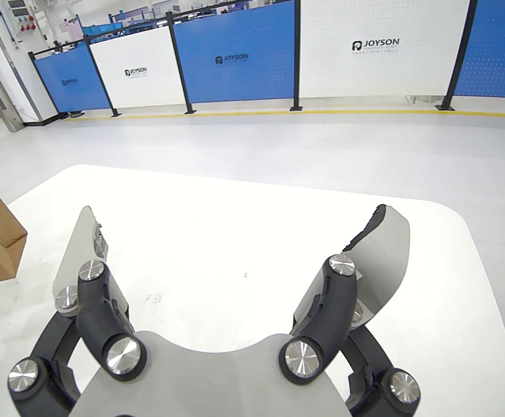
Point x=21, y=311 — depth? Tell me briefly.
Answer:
It's about 0.33 metres away.
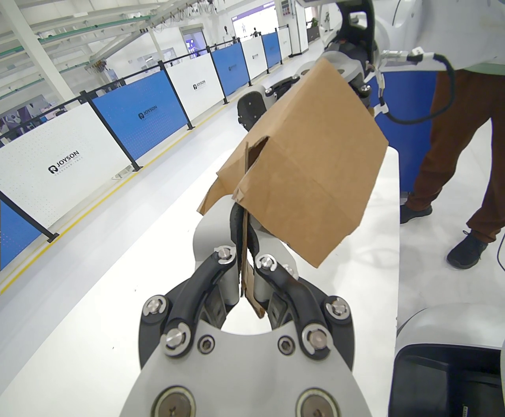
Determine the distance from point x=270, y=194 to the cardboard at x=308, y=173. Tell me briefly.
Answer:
Roughly 0.03 metres.
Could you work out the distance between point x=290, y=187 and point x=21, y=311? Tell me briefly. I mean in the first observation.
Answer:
Around 0.51 metres.
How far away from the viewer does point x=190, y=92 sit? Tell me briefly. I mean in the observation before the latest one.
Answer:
Roughly 2.98 metres.
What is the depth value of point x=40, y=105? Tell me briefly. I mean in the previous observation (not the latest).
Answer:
3.37 metres or so.
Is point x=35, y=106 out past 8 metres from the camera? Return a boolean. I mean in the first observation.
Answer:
false
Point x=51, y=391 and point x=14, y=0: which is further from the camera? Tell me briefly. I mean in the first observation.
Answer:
Point x=14, y=0 is farther.
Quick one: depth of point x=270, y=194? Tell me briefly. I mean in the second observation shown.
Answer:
Estimated at 0.11 metres.
